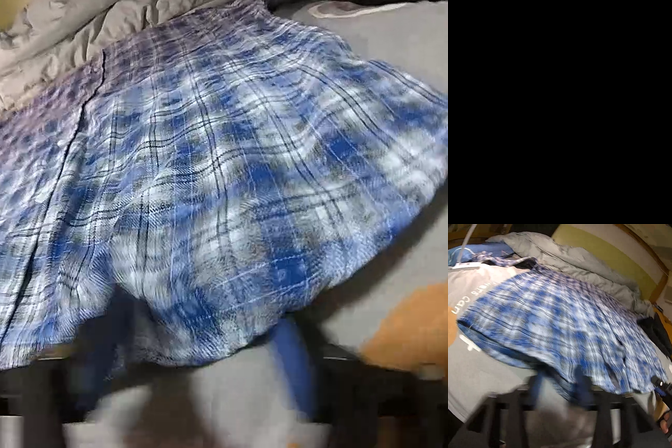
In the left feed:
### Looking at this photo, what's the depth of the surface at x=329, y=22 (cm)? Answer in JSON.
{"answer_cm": 28.5}

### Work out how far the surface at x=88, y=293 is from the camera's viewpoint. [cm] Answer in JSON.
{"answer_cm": 13.0}

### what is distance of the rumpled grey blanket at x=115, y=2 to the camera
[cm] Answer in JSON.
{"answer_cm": 62.1}

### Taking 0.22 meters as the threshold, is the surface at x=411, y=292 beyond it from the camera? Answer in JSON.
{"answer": false}

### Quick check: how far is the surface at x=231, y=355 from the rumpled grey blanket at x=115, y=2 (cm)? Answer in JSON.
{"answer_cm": 82.6}

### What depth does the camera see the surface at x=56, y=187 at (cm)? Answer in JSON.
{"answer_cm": 22.5}

